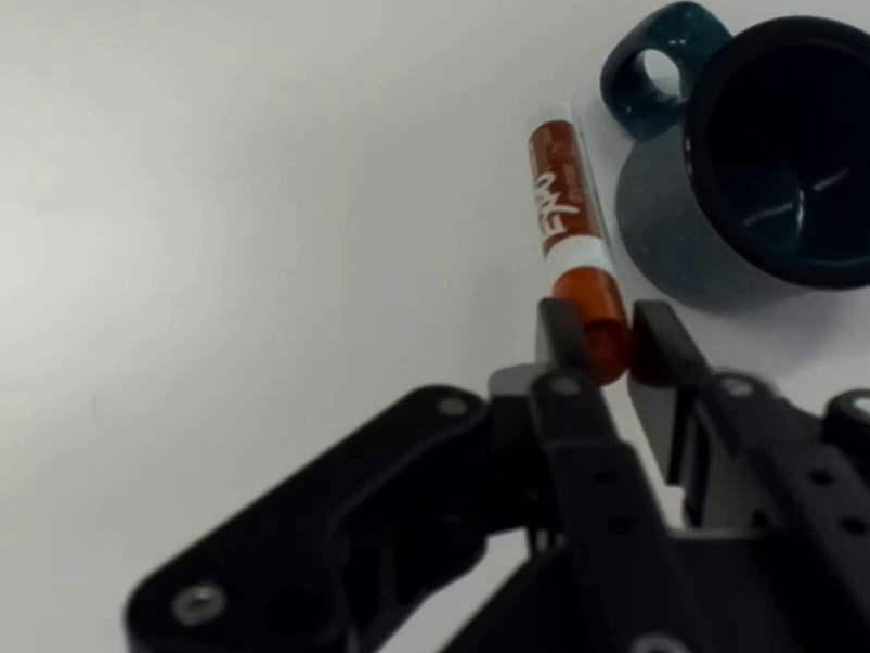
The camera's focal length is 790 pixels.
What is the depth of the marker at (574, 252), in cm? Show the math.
Real span ≈ 1.6 cm
Endpoints: (545, 261), (605, 244)
Span in pixels = √((605 − 545)² + (261 − 244)²) = 62 px
Depth = focal length × real span ÷ span in pixels = 790 × 1.6 ÷ 62 = 20.4 cm
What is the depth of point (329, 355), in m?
0.340
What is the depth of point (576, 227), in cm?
20.5
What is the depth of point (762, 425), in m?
0.115
